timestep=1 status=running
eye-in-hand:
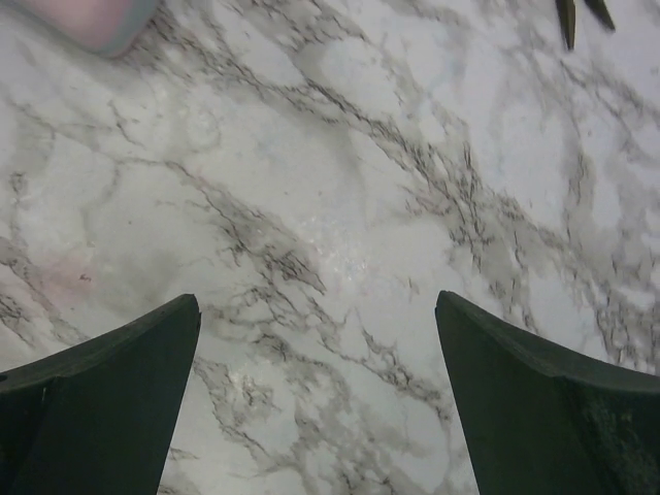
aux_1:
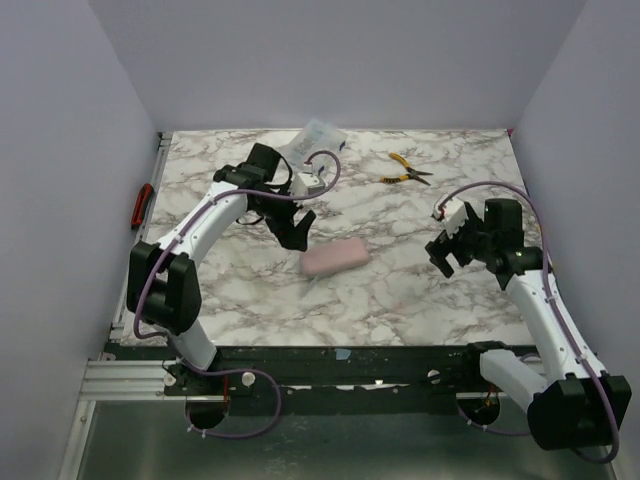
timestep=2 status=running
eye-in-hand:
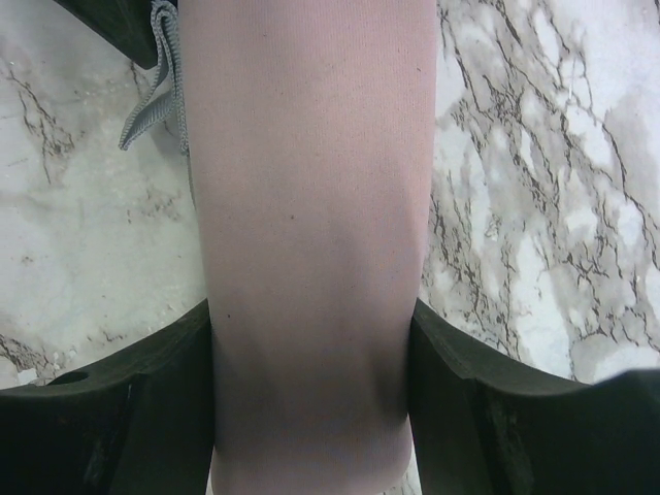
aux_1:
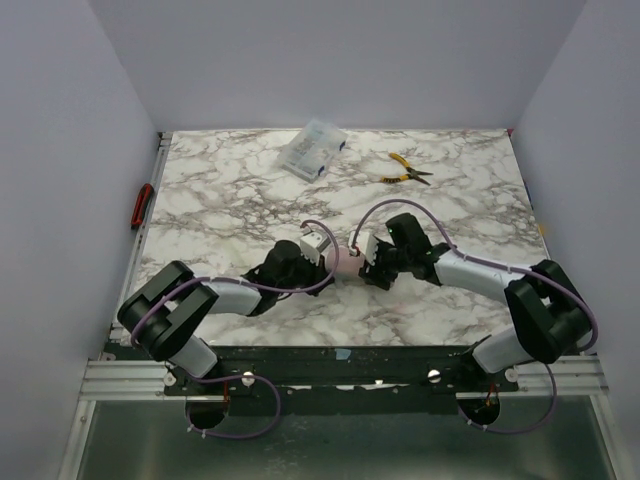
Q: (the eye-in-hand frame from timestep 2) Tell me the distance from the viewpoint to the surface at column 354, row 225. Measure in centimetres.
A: About 10.3cm
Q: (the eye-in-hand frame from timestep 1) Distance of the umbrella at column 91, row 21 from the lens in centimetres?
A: About 21.1cm
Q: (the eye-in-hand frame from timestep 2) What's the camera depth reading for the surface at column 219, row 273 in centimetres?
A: About 10.6cm
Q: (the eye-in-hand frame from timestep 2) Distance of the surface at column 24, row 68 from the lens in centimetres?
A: About 14.4cm
